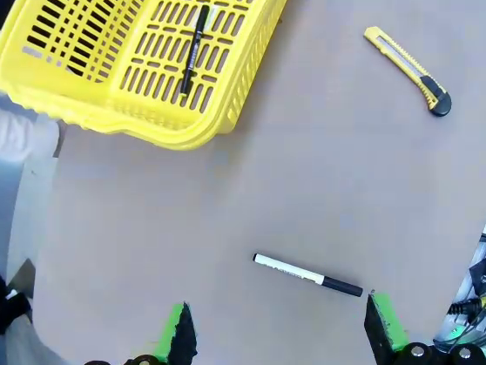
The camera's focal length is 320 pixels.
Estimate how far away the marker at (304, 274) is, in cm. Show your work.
True size ≈ 13.8 cm
Opposite edges: (253, 257), (361, 293)
Size in pixels = √((361 − 253)² + (293 − 257)²) = 114 px
Depth = focal length × true size ÷ size in pixels = 320 × 13.8 ÷ 114 = 38.7 cm
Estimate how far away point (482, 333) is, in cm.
48.2
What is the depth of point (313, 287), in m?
0.377
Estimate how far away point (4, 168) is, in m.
1.364
